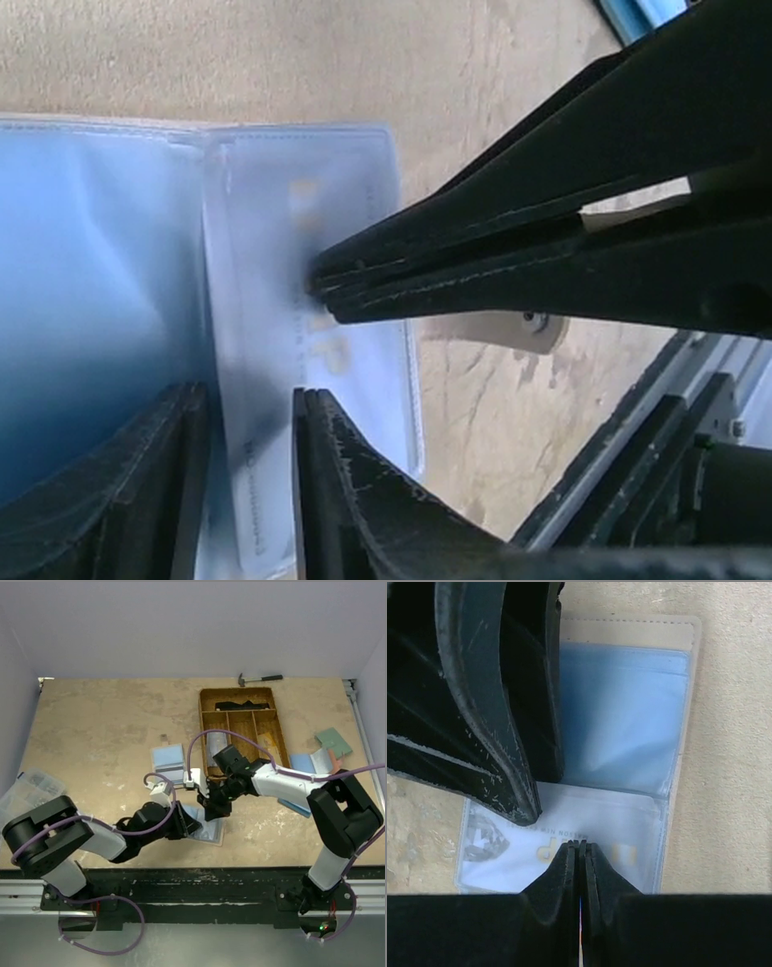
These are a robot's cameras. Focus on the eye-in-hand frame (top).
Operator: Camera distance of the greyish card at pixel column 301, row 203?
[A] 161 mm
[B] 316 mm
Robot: [A]
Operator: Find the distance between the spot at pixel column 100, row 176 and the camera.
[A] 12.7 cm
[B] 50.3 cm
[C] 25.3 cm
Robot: [A]
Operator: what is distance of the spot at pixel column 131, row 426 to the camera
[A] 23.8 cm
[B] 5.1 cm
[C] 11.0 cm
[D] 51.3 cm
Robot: [C]
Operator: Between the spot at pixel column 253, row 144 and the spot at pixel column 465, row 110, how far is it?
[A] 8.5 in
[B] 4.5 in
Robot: [B]
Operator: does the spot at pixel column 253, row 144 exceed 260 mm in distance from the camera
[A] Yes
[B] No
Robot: [B]
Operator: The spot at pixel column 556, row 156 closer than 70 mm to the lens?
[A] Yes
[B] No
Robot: [B]
